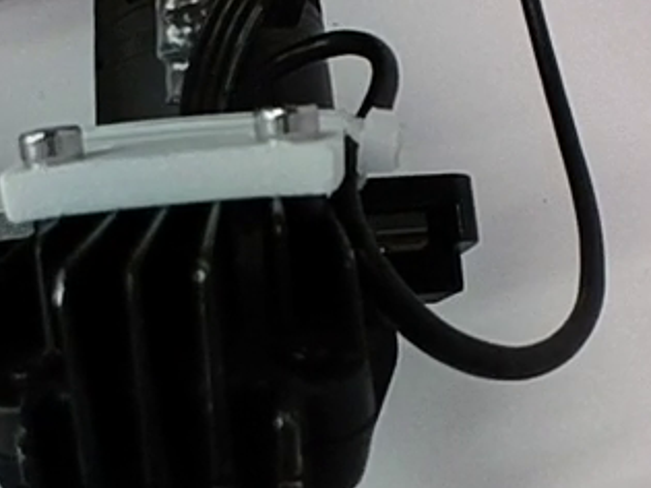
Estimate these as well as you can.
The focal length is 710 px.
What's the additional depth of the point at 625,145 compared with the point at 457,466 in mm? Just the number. 116
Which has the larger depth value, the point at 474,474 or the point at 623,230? point at 623,230
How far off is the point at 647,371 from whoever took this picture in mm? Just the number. 387
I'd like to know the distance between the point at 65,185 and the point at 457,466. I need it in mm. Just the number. 327
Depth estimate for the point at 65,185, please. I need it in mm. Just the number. 67
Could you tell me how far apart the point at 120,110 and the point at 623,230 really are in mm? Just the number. 372
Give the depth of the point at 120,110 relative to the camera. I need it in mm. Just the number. 148
